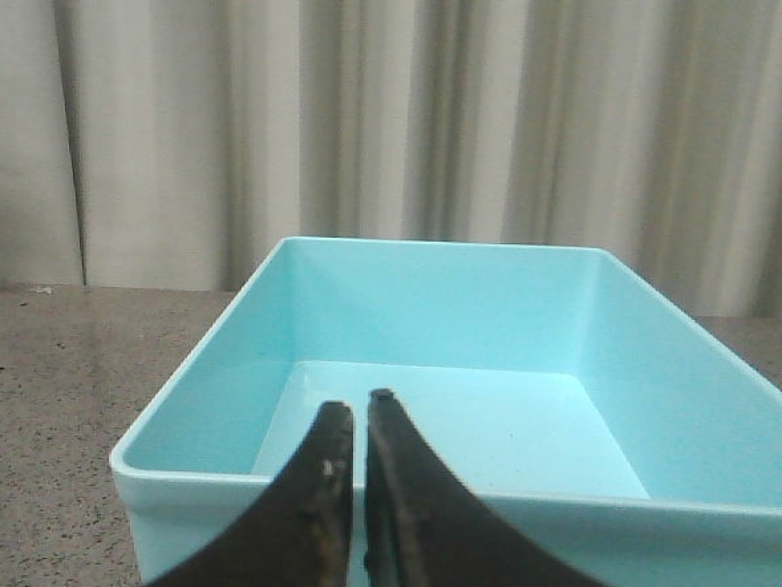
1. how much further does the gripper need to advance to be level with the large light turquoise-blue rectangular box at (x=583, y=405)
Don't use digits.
Twenty-nine centimetres
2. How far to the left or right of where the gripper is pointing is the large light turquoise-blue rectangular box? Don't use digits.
Right sixteen centimetres
